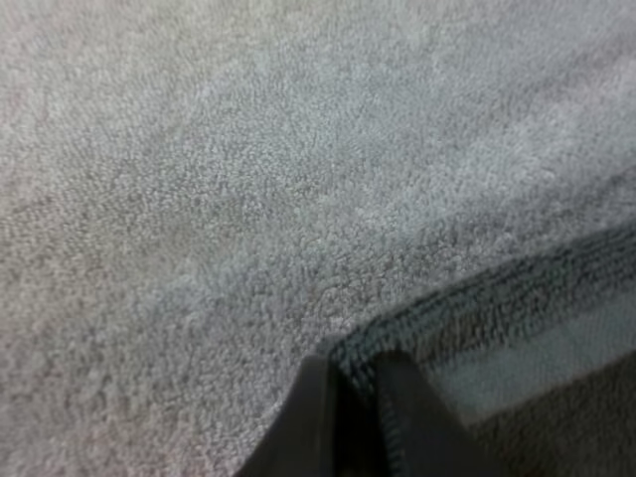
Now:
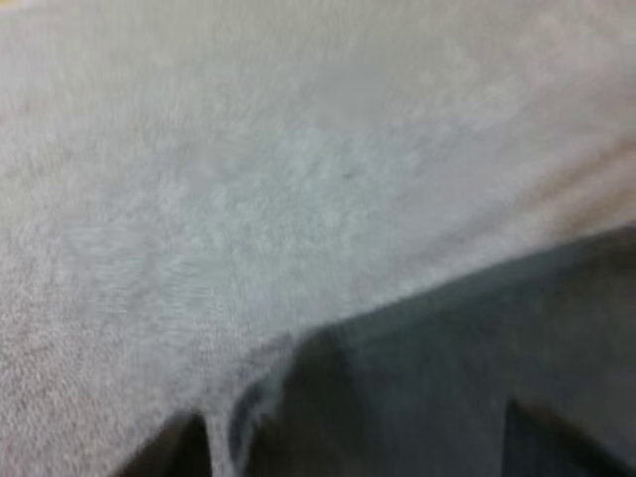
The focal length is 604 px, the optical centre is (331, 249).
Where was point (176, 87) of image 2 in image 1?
out of view
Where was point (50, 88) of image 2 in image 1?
out of view
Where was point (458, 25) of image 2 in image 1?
out of view
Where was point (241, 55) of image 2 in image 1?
out of view
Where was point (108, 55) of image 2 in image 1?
out of view
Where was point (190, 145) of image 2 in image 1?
out of view
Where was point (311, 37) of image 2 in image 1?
out of view
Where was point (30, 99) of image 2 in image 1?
out of view
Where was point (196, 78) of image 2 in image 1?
out of view
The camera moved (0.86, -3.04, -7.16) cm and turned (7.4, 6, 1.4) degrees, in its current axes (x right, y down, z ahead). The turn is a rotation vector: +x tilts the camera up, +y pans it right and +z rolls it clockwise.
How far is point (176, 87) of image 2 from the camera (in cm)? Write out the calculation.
In image 1: out of view, so can't triangulate
Depth by eye ≈ 33.8 cm
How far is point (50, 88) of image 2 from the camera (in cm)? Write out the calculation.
In image 1: out of view, so can't triangulate
Depth by eye ≈ 31.3 cm
